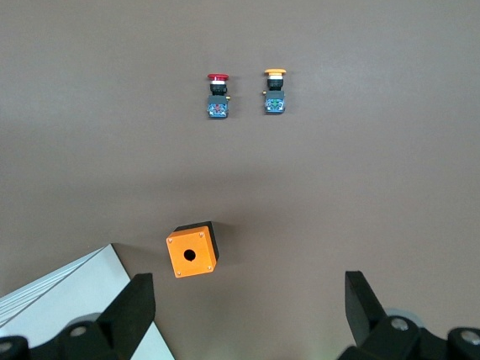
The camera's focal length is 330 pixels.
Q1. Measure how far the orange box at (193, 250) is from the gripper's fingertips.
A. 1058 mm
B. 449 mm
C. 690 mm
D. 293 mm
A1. B

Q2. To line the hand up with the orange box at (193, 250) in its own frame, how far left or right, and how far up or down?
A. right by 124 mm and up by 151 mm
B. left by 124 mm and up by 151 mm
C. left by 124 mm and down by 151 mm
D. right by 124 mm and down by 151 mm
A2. C

